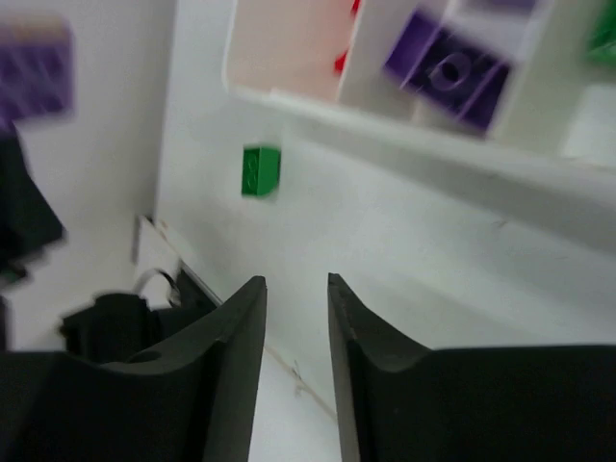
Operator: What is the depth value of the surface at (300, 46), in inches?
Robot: 9.9 in.
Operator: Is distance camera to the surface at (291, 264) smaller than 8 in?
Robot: No.
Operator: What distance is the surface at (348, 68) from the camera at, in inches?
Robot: 7.3 in.
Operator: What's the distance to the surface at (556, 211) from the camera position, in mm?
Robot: 177 mm.
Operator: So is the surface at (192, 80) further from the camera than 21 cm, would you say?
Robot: Yes.
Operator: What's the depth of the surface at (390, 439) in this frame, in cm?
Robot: 4.8 cm.
